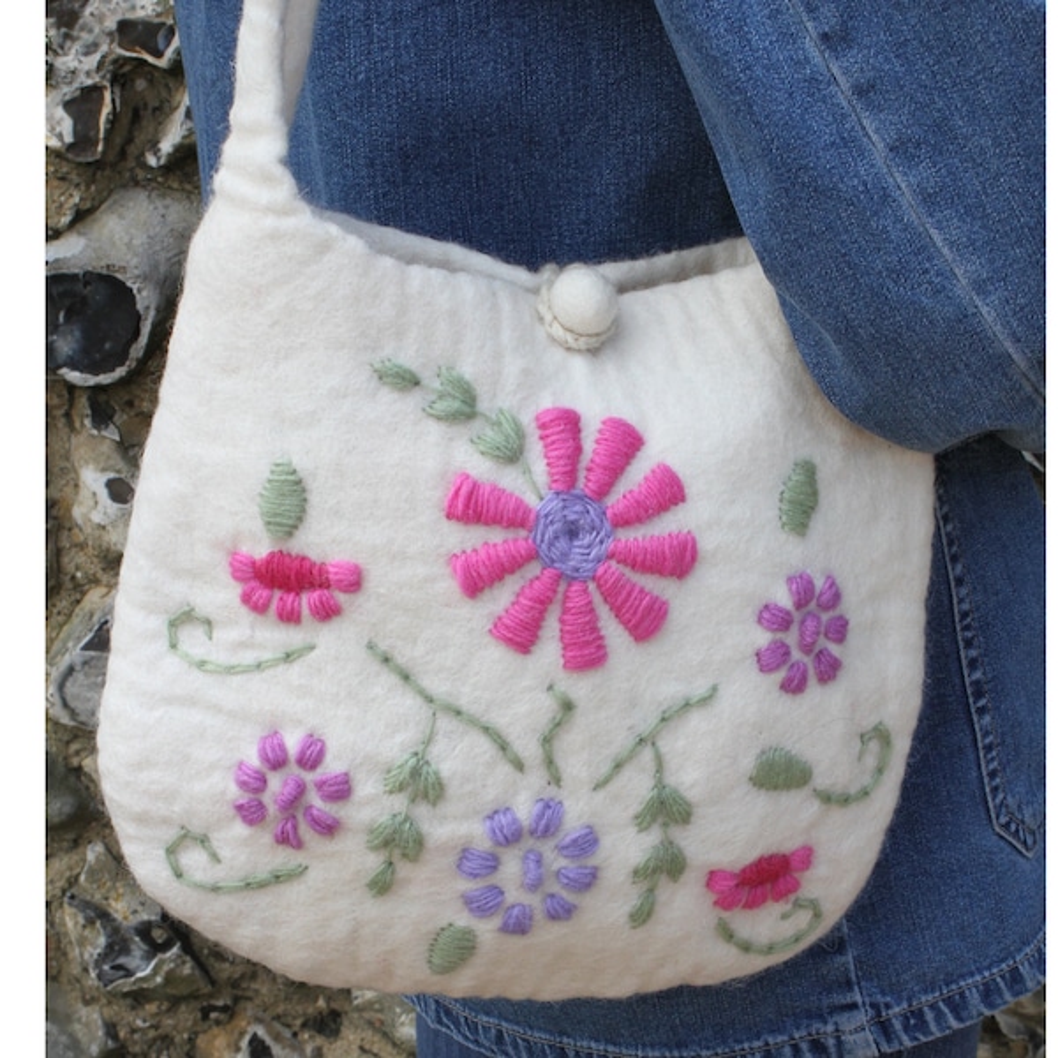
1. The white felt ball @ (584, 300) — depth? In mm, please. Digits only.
587
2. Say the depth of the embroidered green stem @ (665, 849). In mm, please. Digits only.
605
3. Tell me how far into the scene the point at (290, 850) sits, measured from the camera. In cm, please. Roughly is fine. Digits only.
60
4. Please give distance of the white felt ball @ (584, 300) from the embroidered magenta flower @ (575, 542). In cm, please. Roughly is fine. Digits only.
7
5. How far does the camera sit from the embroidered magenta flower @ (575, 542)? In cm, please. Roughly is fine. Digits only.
59
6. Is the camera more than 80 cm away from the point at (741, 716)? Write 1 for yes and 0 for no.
0
